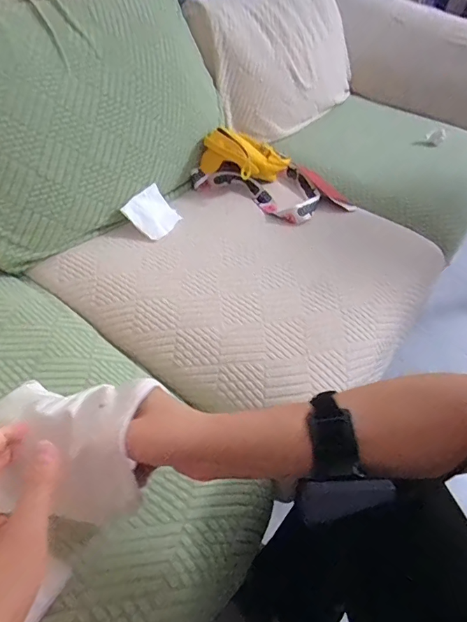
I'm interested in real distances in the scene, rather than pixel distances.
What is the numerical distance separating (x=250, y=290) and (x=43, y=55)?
491 millimetres

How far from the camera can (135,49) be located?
2.608 ft

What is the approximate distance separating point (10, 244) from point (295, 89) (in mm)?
863

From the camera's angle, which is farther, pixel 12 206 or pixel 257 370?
pixel 12 206

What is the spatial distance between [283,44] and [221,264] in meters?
0.760

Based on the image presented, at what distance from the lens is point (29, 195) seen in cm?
66.7

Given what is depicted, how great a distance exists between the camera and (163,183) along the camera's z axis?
836 millimetres

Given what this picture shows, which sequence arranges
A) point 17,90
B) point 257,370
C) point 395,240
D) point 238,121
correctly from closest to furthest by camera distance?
1. point 257,370
2. point 17,90
3. point 395,240
4. point 238,121

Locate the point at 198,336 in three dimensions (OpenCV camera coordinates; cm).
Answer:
(-5.0, 3.7, 61.9)

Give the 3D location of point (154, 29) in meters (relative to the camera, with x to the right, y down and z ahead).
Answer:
(-0.155, -0.553, 0.850)

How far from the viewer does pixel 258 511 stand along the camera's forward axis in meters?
0.498

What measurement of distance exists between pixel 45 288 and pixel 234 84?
27.36 inches

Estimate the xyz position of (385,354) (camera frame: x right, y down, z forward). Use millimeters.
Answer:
(239, 69, 665)

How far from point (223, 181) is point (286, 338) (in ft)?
1.521

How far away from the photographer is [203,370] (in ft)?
1.945

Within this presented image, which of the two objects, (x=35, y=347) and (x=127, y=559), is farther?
(x=35, y=347)

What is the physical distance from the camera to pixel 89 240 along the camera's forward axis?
755mm

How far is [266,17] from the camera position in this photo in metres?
1.131

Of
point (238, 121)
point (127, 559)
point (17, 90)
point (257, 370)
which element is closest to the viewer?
point (127, 559)

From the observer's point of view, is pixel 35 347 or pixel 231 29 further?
pixel 231 29

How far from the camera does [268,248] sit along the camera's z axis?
0.806m

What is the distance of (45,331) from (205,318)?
23.0 centimetres

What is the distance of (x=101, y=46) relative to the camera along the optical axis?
29.36 inches
